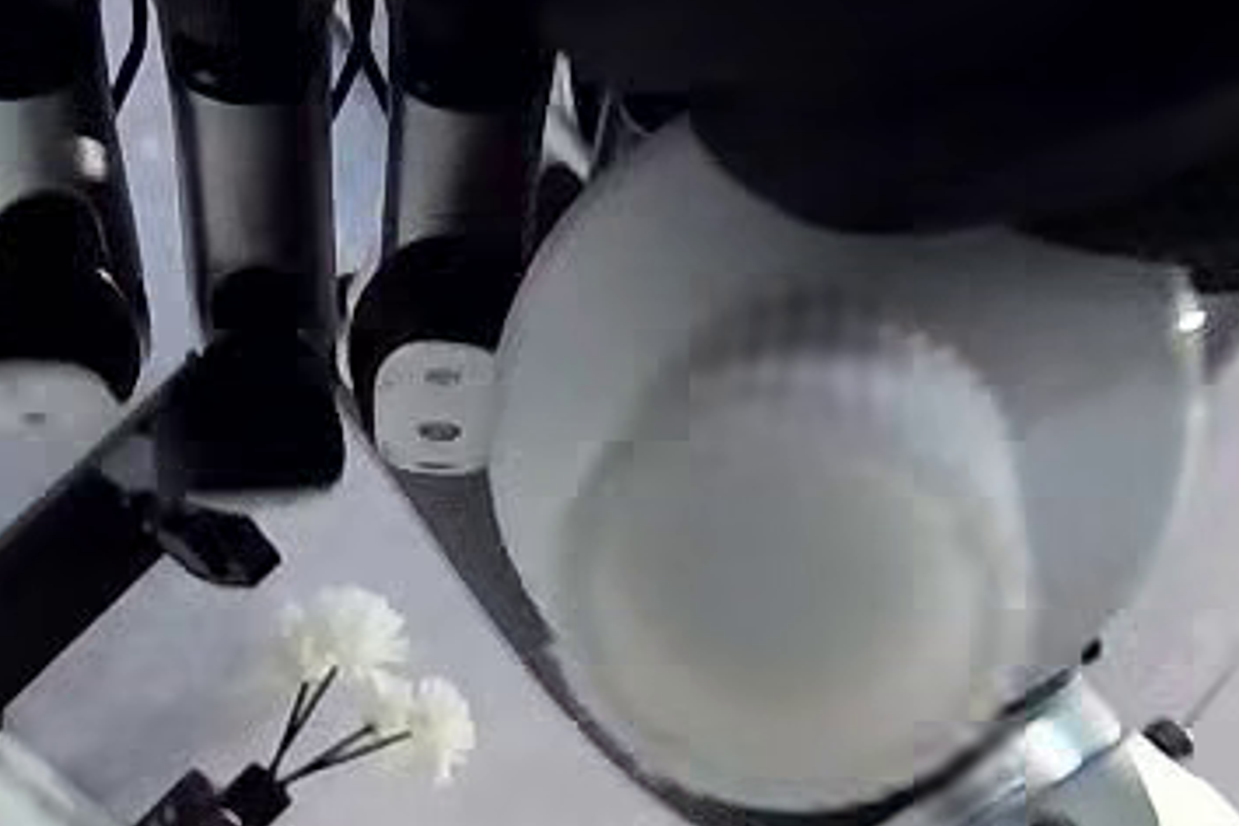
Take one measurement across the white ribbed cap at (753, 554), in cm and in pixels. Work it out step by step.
True size ≈ 3.1 cm
Endpoints: (561, 554), (1030, 554)
Size in pixels = 1030 - 561 = 469 px
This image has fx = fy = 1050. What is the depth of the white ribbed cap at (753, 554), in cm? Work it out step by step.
Distance = focal length · true size / size in pixels = 1050 · 3.1 / 469 = 6.9 cm
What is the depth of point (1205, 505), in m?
0.75
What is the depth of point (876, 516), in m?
0.06
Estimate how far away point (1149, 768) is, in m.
0.15
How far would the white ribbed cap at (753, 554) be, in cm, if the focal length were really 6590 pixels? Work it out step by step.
Distance = focal length · true size / size in pixels = 6590 · 3.1 / 469 = 43.6 cm
